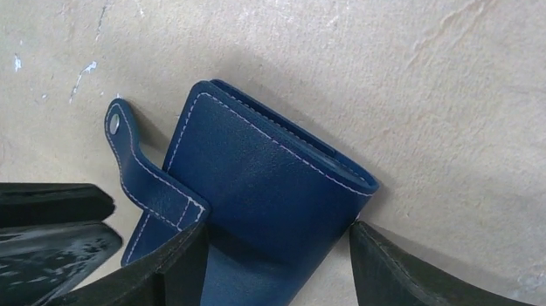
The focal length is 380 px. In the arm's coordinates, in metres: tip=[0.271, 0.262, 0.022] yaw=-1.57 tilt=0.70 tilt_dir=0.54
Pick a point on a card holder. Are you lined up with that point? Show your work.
Card holder: at (253, 179)
Where the gripper would land, going straight down: (279, 228)
Offset right in the image ≈ -0.005 m
Offset up in the image ≈ 0.022 m
Image right, in the arm's axes = (cos(yaw), sin(yaw)) = (cos(-1.57), sin(-1.57)) = (0.001, -1.000)
Image up, in the arm's axes = (-sin(yaw), cos(yaw)) = (1.000, 0.001)
Move = offset right × image right + offset up × image up = -0.005 × (0.001, -1.000) + 0.022 × (1.000, 0.001) = (0.022, 0.005) m
New position = tip + move = (0.271, 0.262) + (0.022, 0.005) = (0.293, 0.267) m
Distance to move = √(0.022² + 0.005²) = 0.023 m
Lined up (within 0.02 m)? 0.023 ≥ 0.02, so no
